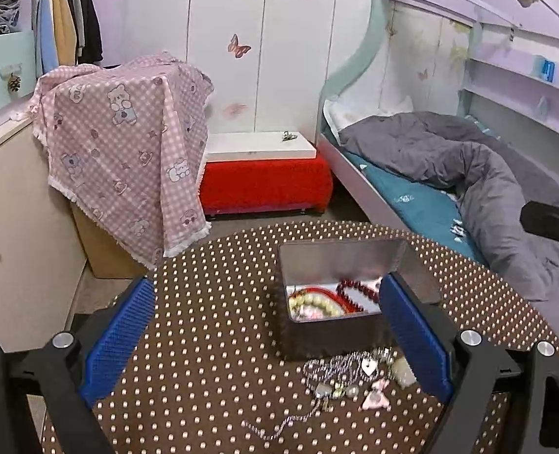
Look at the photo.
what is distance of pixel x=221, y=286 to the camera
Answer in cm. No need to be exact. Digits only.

33

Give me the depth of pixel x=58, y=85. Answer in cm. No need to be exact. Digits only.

71

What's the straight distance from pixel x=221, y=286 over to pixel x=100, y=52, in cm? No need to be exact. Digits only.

139

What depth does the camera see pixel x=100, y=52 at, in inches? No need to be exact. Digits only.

42

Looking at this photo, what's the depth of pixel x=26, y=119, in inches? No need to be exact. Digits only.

25

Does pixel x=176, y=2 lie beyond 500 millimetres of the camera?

Yes.

